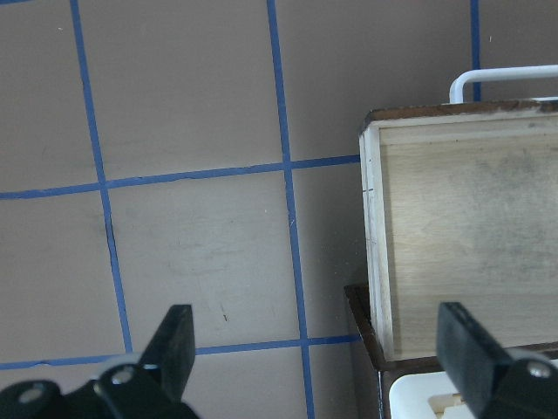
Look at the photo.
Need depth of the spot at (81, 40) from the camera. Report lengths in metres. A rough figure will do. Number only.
0.51

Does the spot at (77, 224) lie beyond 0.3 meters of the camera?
yes

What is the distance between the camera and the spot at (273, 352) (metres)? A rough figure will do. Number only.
0.55

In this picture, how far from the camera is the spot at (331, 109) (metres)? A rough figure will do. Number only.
0.51

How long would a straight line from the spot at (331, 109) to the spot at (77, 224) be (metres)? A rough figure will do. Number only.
0.36

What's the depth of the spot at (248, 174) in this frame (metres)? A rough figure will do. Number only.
0.52

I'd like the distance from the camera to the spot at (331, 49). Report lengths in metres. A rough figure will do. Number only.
0.50

